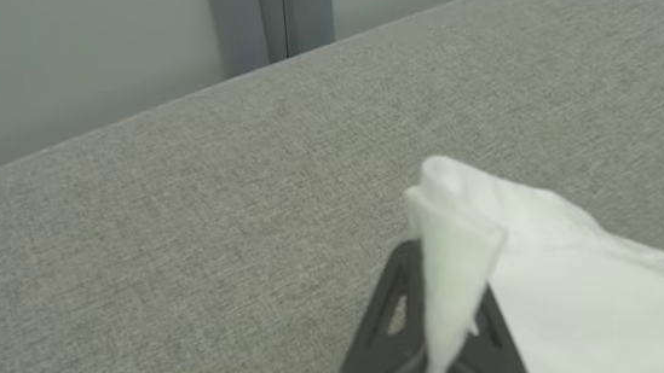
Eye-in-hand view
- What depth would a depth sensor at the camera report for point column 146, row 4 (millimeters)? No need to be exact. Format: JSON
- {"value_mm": 473}
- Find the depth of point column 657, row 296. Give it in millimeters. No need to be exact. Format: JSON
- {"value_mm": 147}
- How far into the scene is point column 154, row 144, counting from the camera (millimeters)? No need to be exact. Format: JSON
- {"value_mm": 207}
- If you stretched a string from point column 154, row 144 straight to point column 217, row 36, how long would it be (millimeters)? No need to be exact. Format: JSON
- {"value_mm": 336}
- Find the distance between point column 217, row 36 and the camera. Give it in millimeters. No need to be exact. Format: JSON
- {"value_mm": 522}
